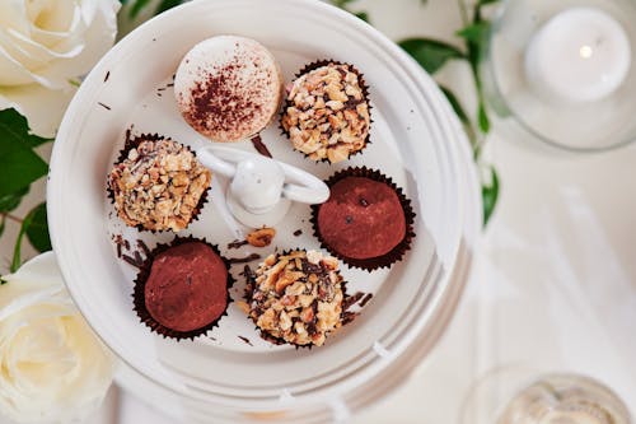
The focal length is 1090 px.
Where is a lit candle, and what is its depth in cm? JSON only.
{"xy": [578, 56], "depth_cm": 47.5}
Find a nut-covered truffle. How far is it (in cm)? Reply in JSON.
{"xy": [158, 185], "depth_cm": 41.8}
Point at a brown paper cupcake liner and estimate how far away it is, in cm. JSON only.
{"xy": [280, 339], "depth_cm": 43.6}
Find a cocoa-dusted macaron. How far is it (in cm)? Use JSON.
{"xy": [228, 88], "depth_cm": 42.7}
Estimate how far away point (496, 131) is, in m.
0.496
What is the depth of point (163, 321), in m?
0.428
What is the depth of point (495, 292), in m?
0.495
